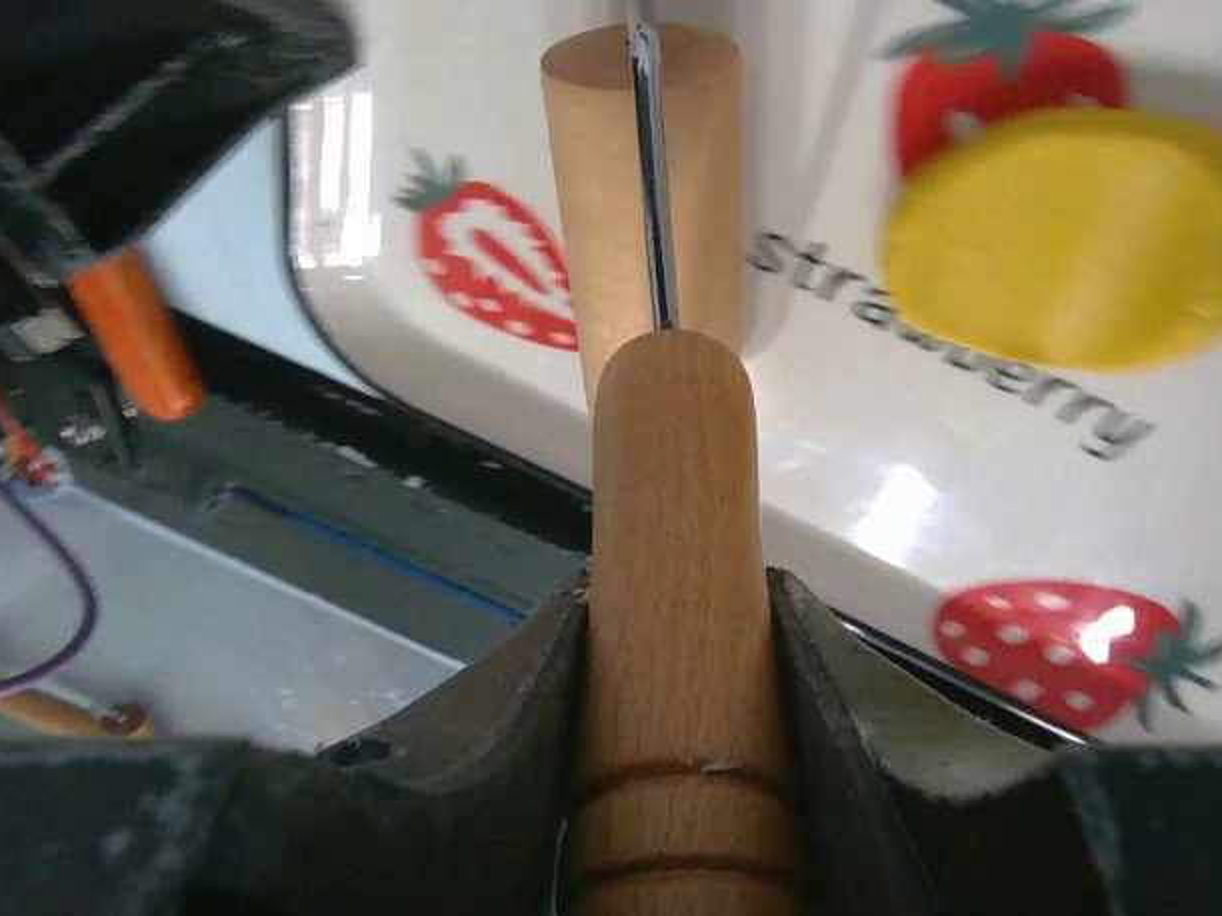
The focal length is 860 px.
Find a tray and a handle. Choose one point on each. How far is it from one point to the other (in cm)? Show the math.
Tray: at (1197, 545), depth ≈ 23.3 cm
Handle: at (113, 289), depth ≈ 28.4 cm
Offset in the image plane ≈ 34.1 cm
Depth offset = 28.4 - 23.3 = 5.1 cm
Total distance = √(offset in the image plane² + depth offset²) = √(34.1² + 5.1²) = 34.5 cm
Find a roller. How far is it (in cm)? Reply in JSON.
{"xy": [685, 865], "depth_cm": 9.3}
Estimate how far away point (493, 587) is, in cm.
36.3
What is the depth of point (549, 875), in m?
0.097
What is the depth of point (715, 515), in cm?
12.5
